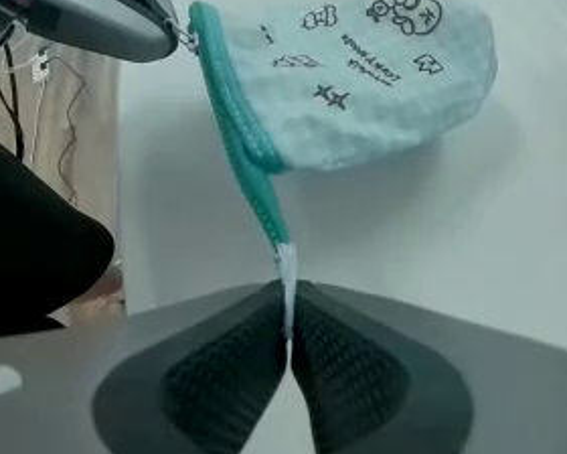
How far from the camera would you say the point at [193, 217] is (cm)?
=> 21.2
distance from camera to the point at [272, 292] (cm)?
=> 11.3
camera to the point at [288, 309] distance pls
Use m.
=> 0.113
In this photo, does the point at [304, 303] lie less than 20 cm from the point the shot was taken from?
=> Yep.
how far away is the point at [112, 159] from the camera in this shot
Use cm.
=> 104.2
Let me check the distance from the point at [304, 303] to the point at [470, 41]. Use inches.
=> 6.9
